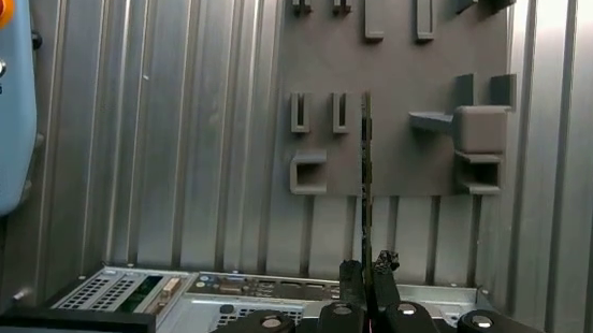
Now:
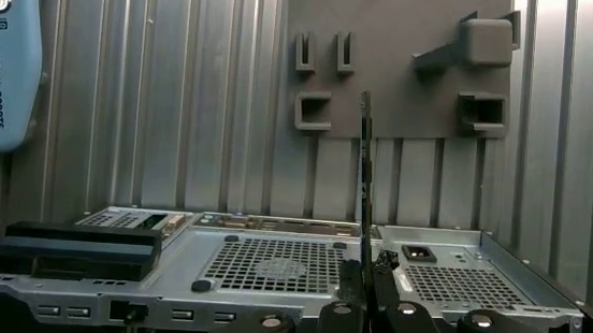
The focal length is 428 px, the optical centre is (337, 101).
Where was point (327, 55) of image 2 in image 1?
[322, 112]
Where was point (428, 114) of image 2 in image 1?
[424, 171]
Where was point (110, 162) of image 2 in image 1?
[106, 220]
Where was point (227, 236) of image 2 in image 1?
[222, 306]
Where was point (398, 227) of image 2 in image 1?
hidden
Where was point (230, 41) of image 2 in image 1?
[226, 98]
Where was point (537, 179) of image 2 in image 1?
[533, 234]
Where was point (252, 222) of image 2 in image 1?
[248, 286]
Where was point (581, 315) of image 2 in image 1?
out of view
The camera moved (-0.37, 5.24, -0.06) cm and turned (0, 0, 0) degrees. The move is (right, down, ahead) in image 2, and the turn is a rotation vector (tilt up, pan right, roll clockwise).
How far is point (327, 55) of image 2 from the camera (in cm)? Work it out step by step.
Match in image 1: (322, 112)
Lens distortion: small
Without the rotation = (322, 112) rotated by (0, 0, 0) degrees = (322, 112)
Parallax in y = 112 − 55 = 57 px
Pixels from centre = 112 − 101 = 11 px
Depth = (focal length × move down − pixels from centre × move ahead) ÷ parallax = (428 × 5.24 − 11 × (-0.06)) ÷ 57 = (2242.72 − (-0.66)) ÷ 57 = 2243.38 ÷ 57 = 39.4 cm
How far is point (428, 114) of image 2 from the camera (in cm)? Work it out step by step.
Match in image 1: (424, 171)
Lens distortion: small
Without the rotation = (424, 171) rotated by (0, 0, 0) degrees = (424, 171)
Parallax in y = 171 − 114 = 57 px
Pixels from centre = 171 − 101 = 70 px
Depth = (focal length × move down − pixels from centre × move ahead) ÷ parallax = (428 × 5.24 − 70 × (-0.06)) ÷ 57 = (2242.72 − (-4.2)) ÷ 57 = 2246.92 ÷ 57 = 39.4 cm
